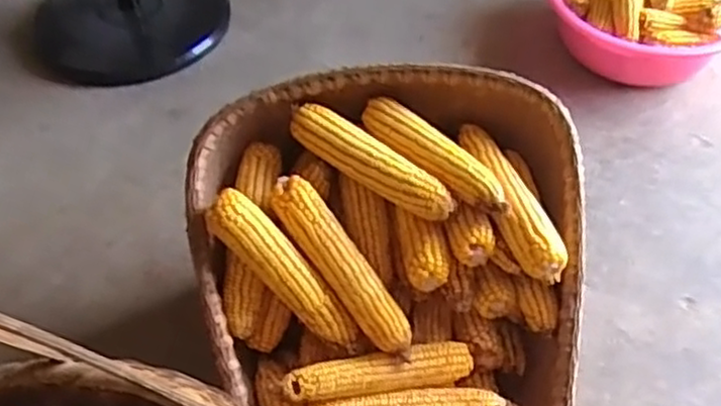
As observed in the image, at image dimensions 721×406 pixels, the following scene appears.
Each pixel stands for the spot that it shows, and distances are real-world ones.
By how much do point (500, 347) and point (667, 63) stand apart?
0.673m

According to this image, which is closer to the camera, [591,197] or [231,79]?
[591,197]

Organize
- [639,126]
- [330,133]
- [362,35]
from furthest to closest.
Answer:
[362,35] → [639,126] → [330,133]

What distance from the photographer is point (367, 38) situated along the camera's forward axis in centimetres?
140.0

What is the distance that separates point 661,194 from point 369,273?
0.590 m

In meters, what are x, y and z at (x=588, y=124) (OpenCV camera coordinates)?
(0.396, -0.136, 1.243)

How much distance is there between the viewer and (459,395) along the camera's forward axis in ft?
2.577

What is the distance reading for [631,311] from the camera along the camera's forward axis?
99.4 centimetres

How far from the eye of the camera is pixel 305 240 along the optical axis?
0.796 metres

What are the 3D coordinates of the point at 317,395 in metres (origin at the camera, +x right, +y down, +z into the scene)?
(-0.046, 0.209, 0.778)

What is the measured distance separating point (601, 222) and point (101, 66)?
0.944 metres

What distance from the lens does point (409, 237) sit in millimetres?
812

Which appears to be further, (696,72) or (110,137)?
(696,72)

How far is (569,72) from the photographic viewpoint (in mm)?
1376

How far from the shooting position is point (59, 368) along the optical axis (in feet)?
2.022

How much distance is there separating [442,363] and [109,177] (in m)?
0.626

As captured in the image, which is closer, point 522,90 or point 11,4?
point 522,90

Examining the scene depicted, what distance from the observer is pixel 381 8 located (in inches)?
57.04

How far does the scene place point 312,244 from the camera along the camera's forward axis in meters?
0.795

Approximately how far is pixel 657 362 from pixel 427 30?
0.791 meters

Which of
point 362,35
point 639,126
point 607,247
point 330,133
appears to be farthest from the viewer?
point 362,35

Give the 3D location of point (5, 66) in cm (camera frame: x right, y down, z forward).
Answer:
(-61.0, -23.4, 128.4)

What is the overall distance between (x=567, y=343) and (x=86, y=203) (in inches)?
29.41
